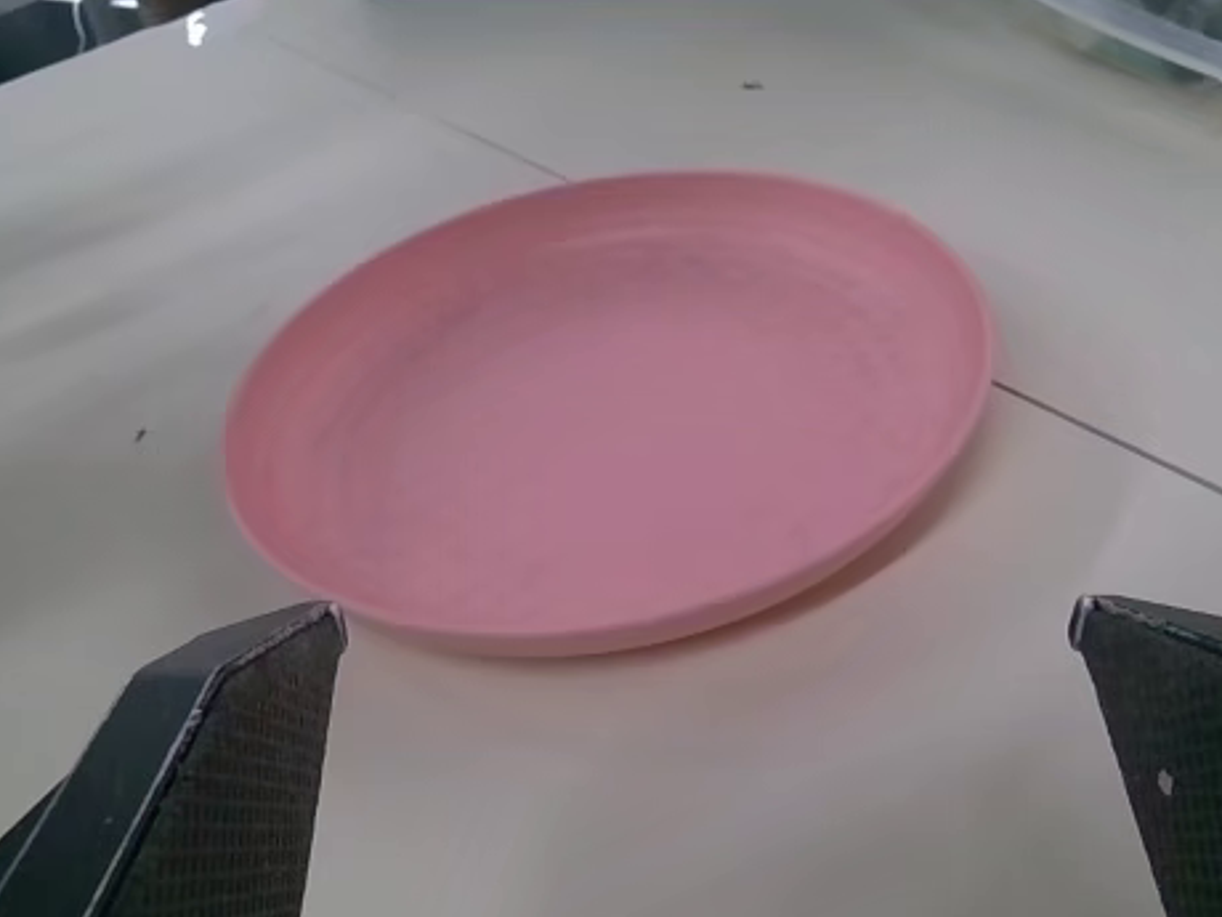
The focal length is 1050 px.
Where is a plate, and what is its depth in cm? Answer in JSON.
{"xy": [599, 415], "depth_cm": 28.8}
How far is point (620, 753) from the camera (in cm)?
21.0
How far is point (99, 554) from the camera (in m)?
0.291
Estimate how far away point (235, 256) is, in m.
0.419
